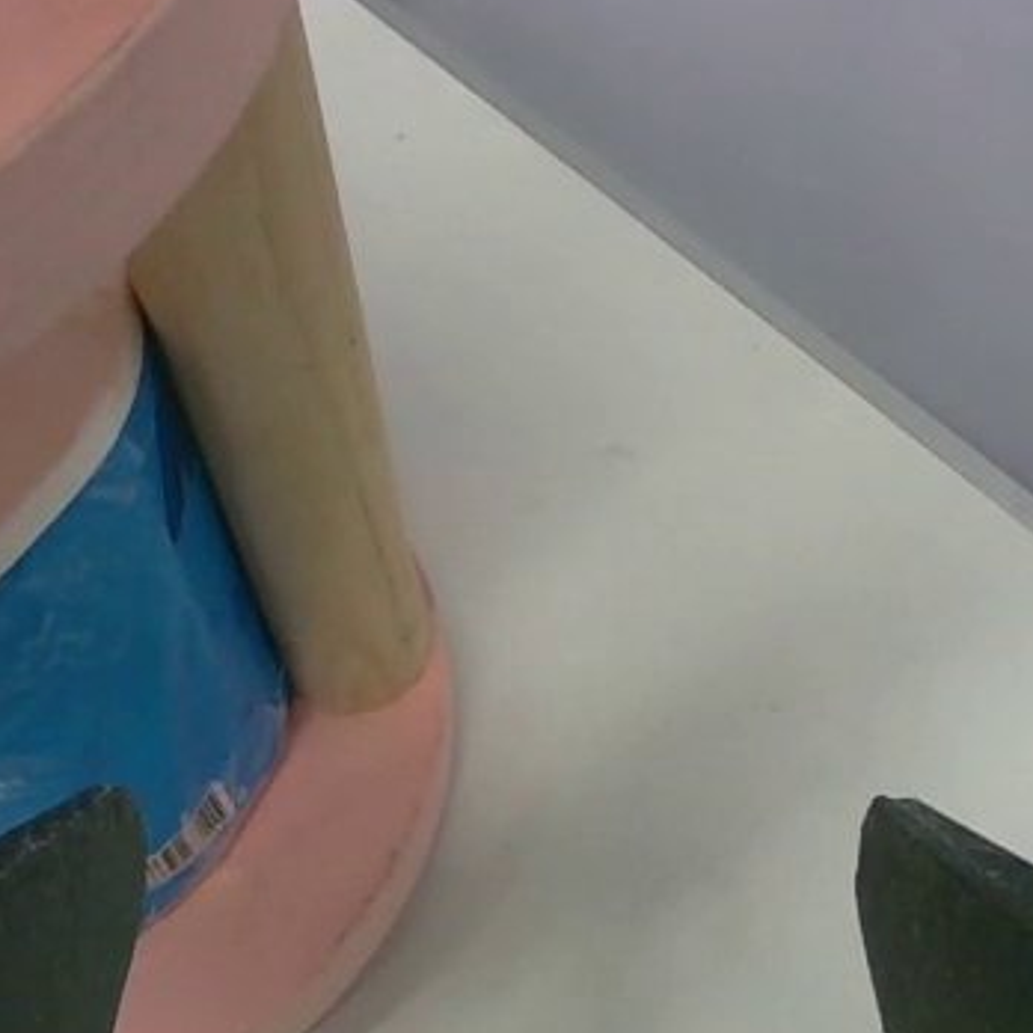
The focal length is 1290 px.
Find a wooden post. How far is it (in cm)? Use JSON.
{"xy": [241, 271], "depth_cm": 16.7}
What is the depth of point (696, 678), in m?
0.29
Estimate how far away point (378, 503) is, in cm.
22.1
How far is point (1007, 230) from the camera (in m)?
0.32
